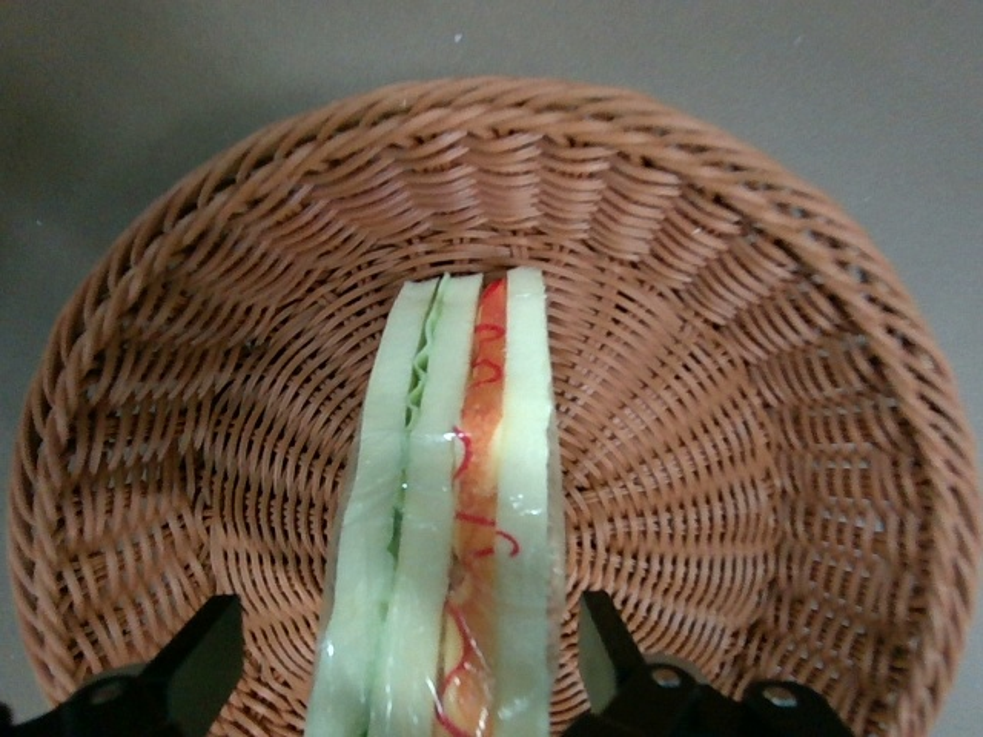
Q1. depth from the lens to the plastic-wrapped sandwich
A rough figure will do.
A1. Approximately 13 cm.

